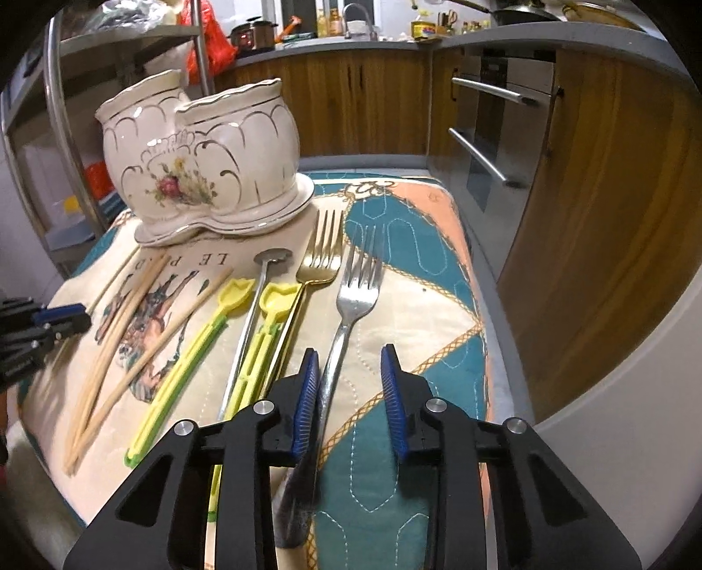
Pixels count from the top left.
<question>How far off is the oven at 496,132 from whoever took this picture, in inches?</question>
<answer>About 22.5 in from the camera.</answer>
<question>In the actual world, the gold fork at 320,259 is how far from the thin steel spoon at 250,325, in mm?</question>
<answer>I'd say 66 mm.</answer>
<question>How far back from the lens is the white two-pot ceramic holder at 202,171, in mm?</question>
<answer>I'd say 146 mm.</answer>
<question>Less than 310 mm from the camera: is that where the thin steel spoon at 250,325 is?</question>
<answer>yep</answer>
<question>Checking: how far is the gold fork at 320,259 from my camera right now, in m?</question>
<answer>I'd say 0.182 m.</answer>
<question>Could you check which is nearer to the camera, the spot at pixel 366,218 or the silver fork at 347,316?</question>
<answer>That's the silver fork at 347,316.</answer>
